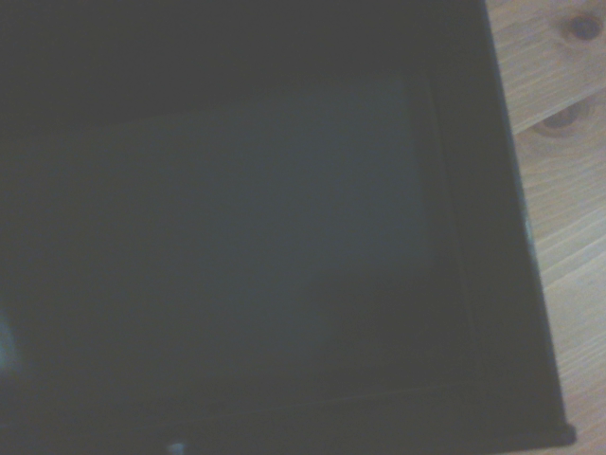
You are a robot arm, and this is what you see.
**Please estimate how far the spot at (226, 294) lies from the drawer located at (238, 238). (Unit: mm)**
Around 26 mm

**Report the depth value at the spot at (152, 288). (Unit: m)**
Around 0.259 m

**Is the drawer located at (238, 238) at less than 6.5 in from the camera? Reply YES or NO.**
NO

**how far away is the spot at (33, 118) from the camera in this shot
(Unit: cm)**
Around 26.9 cm

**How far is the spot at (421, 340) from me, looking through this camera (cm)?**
Around 25.0 cm

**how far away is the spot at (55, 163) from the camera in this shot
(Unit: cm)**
Around 26.8 cm

